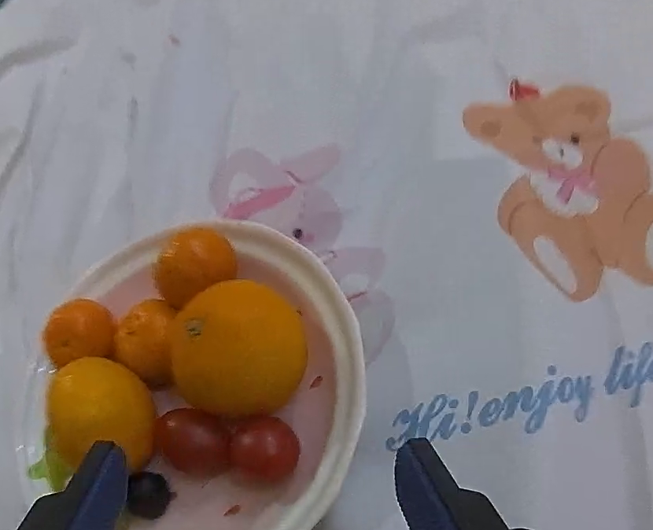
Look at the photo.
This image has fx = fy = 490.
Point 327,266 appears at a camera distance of 9.7 inches.
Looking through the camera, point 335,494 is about 6.7 inches away.
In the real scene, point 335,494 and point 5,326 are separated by 9.9 inches, point to point.
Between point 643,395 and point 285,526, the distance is 6.4 inches.
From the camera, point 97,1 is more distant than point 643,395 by 12.2 inches.
